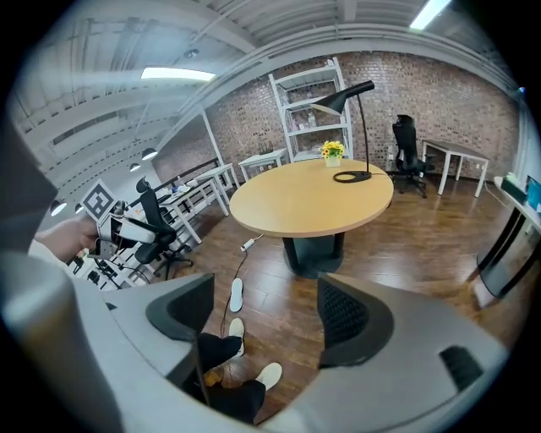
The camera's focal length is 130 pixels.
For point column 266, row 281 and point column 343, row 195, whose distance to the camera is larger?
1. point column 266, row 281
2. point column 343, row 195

1

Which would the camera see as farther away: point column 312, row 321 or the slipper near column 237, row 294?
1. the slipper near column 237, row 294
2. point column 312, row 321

1

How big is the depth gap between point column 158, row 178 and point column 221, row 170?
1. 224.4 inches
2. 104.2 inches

2

